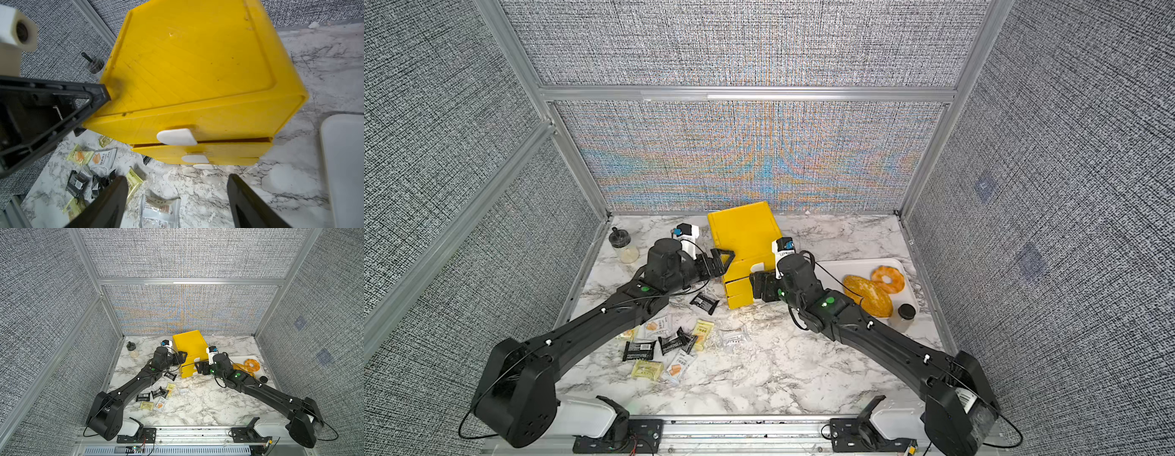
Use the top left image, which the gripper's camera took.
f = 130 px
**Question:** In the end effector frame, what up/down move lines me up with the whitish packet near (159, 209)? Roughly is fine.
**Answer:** 19 cm down

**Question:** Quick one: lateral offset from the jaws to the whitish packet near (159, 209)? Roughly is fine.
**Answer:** 4 cm to the left

